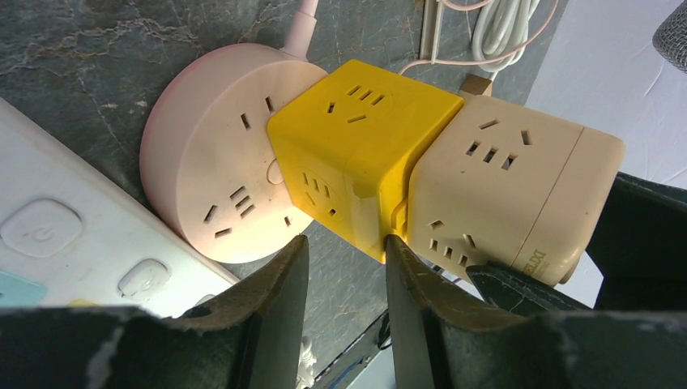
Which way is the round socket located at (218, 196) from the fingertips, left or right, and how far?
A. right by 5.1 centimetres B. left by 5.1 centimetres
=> B
